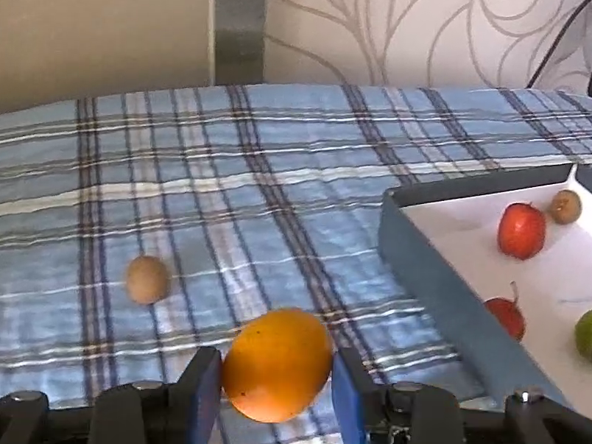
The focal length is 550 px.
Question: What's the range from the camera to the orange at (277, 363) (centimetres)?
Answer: 14.3

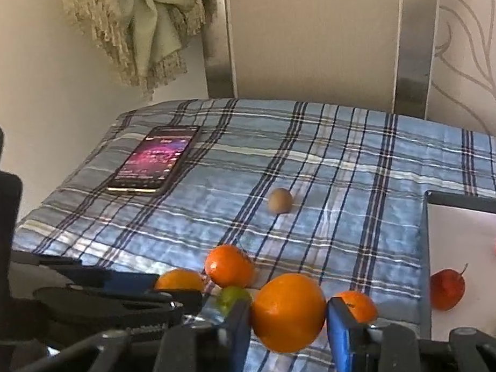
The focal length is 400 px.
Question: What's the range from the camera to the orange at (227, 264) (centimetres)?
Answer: 30.5

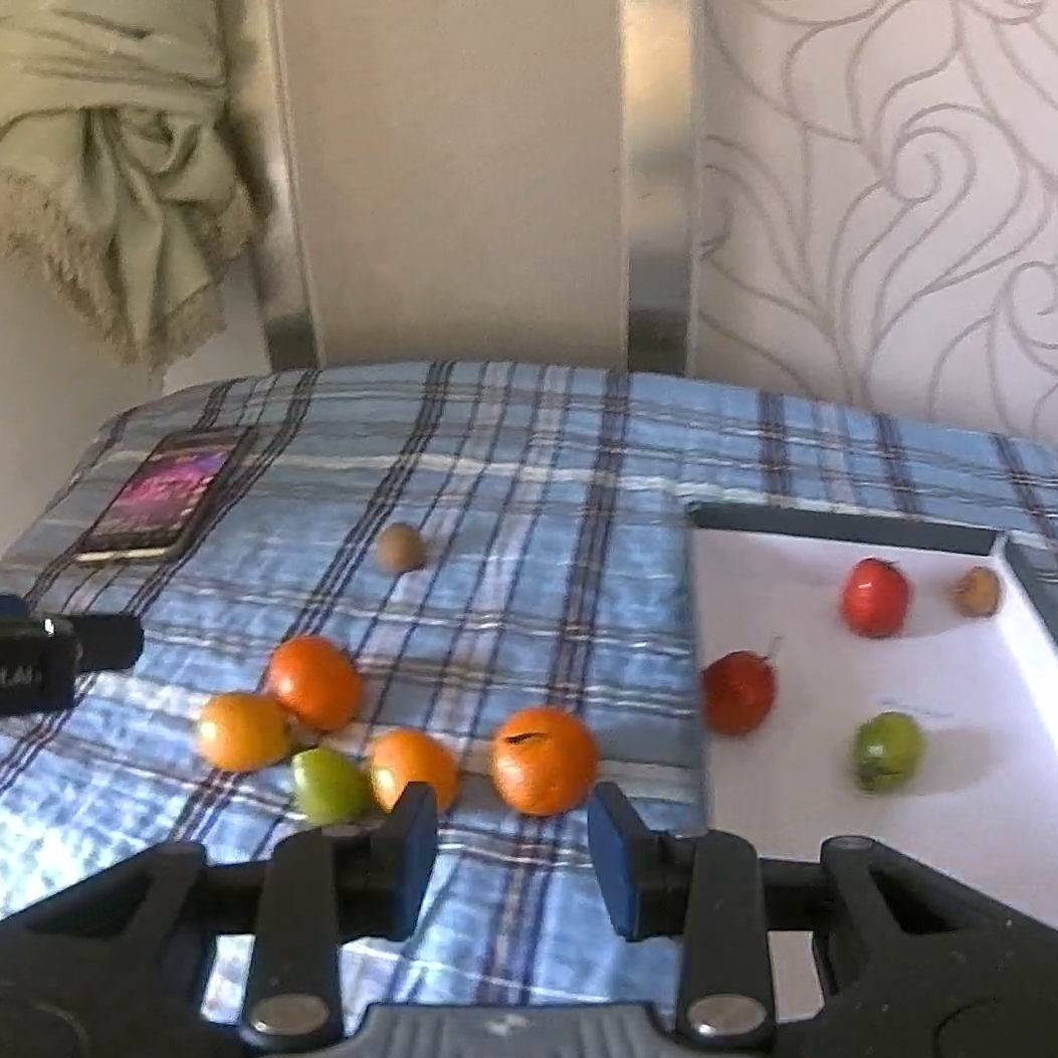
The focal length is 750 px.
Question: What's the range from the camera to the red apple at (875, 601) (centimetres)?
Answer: 30.2

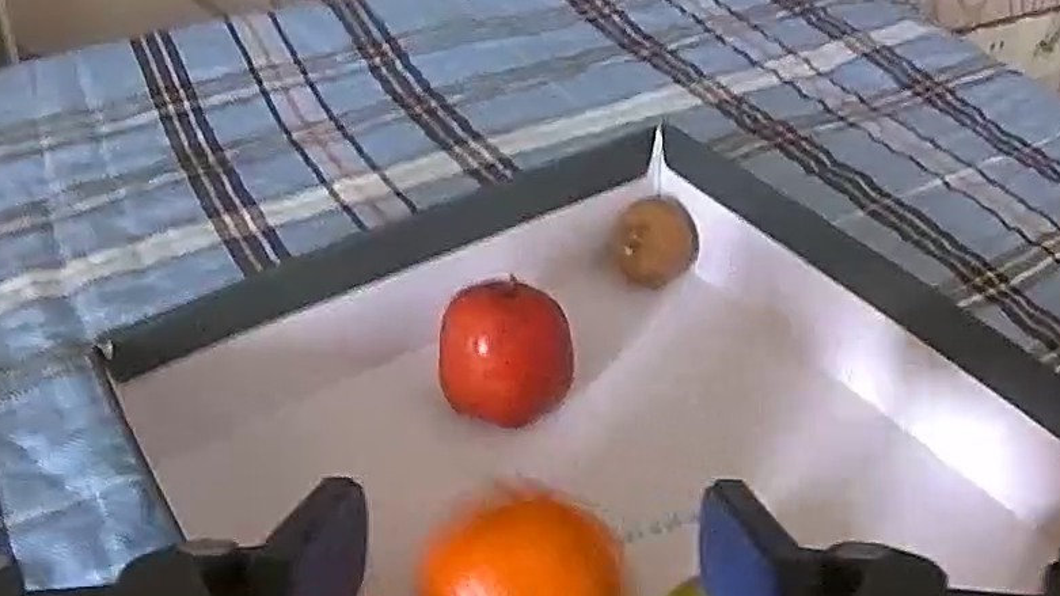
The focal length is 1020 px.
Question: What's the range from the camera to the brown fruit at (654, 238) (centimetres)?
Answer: 28.6

